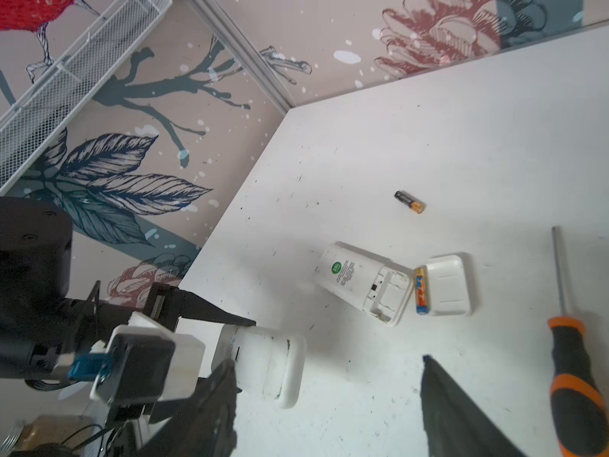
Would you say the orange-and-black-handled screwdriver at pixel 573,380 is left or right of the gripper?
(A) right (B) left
(A) right

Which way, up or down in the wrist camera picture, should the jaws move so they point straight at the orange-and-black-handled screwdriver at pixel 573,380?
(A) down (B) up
(A) down

